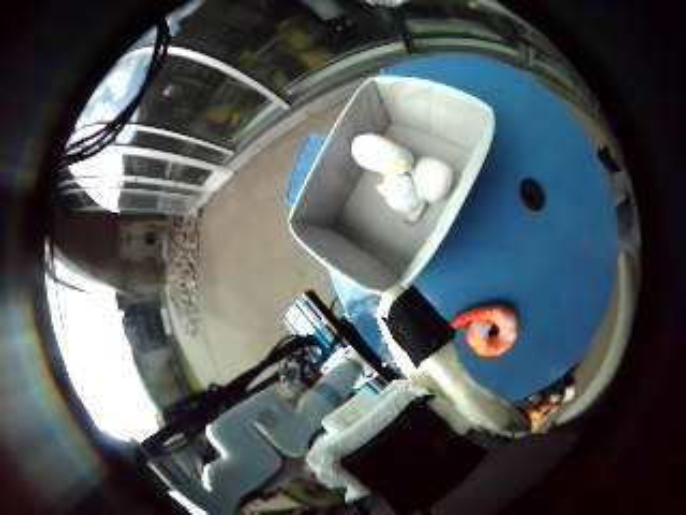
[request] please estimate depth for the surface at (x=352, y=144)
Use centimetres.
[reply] 29.0 centimetres.
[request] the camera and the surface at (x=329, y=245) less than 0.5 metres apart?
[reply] Yes.
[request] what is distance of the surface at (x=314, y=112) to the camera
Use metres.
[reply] 1.354 metres.
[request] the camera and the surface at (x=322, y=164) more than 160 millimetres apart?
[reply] Yes.
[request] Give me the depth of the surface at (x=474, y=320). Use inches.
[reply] 10.1 inches.
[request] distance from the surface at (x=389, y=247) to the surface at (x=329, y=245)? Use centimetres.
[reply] 13.4 centimetres.
